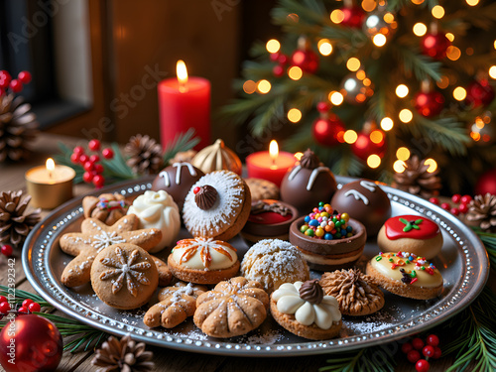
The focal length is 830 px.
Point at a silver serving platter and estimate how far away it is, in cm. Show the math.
Location: (272, 336)
Edge pixels: (30, 281), (478, 293)
Size in pixels = sqrt((478 - 30)**2 + (293 - 281)**2) = 448 px
True size ~ 35.7 cm
Distance = focal length * true size / size in pixels = 830 * 35.7 / 448 = 66.1 cm
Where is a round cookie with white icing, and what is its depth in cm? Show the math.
Location: (406, 275)
Edge pixels: (367, 263), (442, 287)
Size in pixels = sqrt((442 - 367)**2 + (287 - 263)**2) = 79 px
True size ~ 6.4 cm
Distance = focal length * true size / size in pixels = 830 * 6.4 / 79 = 67.2 cm
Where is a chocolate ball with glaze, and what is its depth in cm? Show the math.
Location: (308, 184)
Edge pixels: (293, 205), (320, 163)
Size in pixels = sqrt((320 - 293)**2 + (205 - 163)**2) = 50 px
True size ~ 4.9 cm
Distance = focal length * true size / size in pixels = 830 * 4.9 / 50 = 81.3 cm
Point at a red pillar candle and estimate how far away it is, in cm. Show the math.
Location: (185, 106)
Edge pixels: (180, 60), (195, 149)
Size in pixels = sqrt((195 - 180)**2 + (149 - 60)**2) = 90 px
True size ~ 10.5 cm
Distance = focal length * true size / size in pixels = 830 * 10.5 / 90 = 96.8 cm
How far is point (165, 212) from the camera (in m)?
0.753
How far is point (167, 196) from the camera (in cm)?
76.3
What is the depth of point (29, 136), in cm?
98.7
